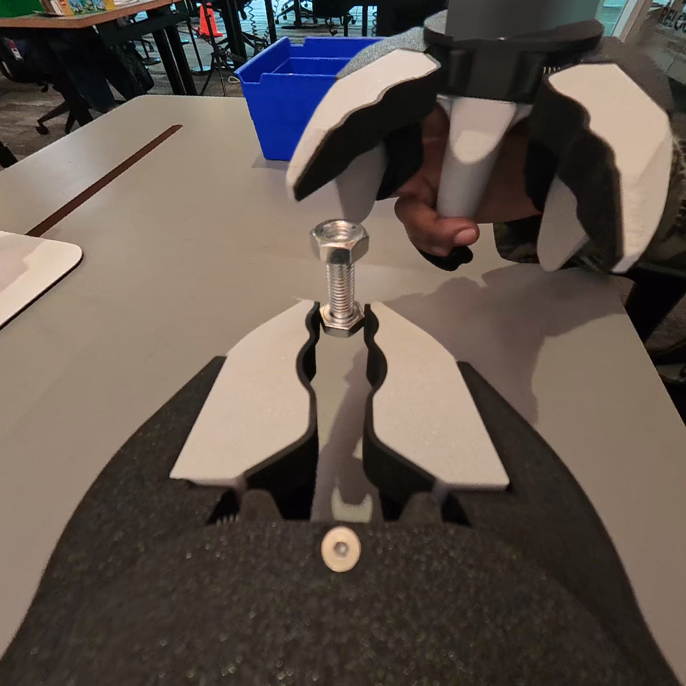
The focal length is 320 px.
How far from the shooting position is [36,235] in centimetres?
34.8

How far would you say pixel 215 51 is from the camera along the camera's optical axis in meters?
2.396

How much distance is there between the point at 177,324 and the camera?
10.50 inches

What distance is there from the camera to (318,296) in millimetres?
283

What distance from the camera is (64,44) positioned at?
5.668 feet

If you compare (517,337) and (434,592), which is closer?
(434,592)

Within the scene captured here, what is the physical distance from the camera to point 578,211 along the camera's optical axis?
9.3 centimetres

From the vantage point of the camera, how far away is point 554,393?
0.221 meters

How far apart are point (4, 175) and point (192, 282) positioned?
1.303 feet

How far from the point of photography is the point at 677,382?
328mm

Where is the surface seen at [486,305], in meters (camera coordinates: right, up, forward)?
(0.122, 0.033, 0.271)

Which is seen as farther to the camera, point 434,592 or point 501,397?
point 501,397

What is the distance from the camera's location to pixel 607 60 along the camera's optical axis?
113mm

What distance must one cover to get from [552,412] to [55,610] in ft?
0.799

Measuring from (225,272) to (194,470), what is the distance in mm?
270

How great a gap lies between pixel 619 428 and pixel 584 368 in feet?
0.149

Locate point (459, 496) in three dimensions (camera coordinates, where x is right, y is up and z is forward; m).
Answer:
(0.022, -0.029, 0.063)

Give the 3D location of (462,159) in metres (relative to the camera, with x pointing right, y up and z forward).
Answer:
(0.057, 0.088, 0.149)

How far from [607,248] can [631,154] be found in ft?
0.088

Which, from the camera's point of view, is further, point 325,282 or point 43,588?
point 325,282

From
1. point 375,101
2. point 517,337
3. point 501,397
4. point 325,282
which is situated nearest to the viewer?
point 501,397

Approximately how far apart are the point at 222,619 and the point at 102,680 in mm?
13

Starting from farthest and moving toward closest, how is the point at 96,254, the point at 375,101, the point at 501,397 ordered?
the point at 96,254 > the point at 375,101 > the point at 501,397
